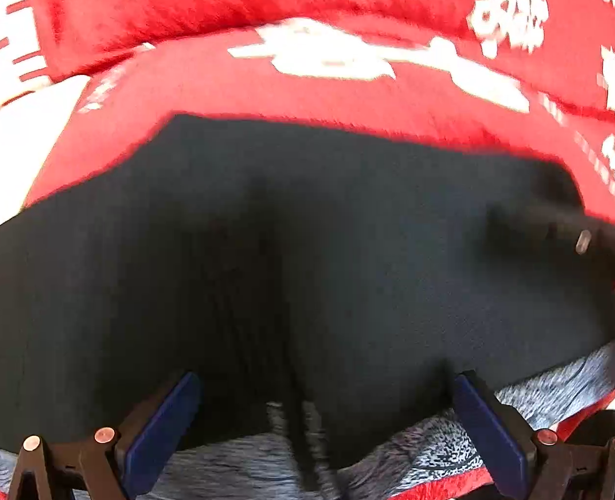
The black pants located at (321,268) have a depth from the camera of 11.9 cm.
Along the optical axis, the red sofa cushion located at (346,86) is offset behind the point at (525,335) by 12.7 cm.
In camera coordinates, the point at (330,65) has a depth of 25.4 cm.
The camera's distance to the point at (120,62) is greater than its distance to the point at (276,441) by 19.7 cm.
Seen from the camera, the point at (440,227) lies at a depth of 12.4 cm.
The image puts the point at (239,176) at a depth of 13.8 cm.
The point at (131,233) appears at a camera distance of 12.8 cm.
